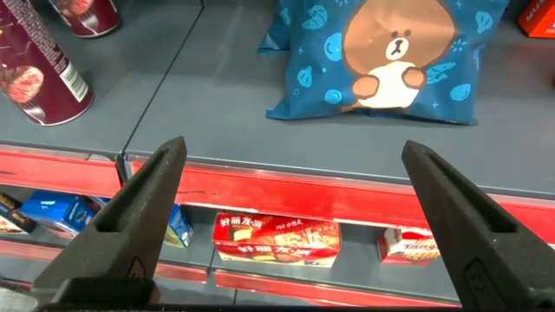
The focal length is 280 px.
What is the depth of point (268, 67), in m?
0.34
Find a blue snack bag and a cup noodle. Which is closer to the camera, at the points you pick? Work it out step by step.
Blue snack bag: pixel (386, 53), depth ≈ 22.2 cm
Cup noodle: pixel (255, 237), depth ≈ 52.9 cm
Comparison: 22.2 < 52.9
Answer: blue snack bag
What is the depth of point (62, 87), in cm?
27.4
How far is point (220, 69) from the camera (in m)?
0.34
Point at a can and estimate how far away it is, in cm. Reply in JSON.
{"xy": [89, 16], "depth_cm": 36.1}
